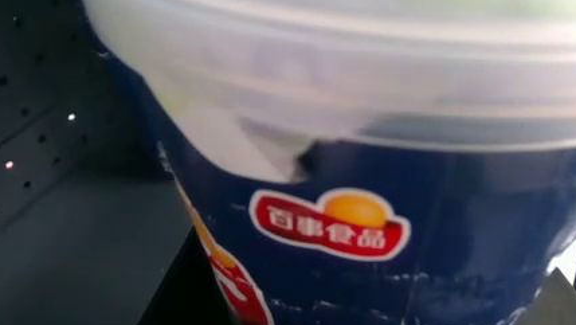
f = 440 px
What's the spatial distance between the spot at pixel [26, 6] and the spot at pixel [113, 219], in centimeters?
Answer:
I'd say 13.9 centimeters.
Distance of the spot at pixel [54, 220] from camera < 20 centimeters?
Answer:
No.
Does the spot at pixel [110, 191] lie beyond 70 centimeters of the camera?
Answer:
No.
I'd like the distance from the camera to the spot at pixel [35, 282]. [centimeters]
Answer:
That's 27.6 centimeters.
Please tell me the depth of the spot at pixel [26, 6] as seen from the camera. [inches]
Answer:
Around 9.9 inches.
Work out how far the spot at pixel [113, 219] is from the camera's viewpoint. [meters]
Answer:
The camera is 0.306 meters from the spot at pixel [113, 219].
